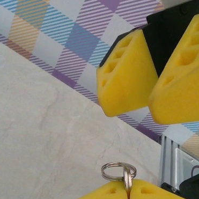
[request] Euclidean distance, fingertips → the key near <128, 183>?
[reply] approximately 0.5 inches
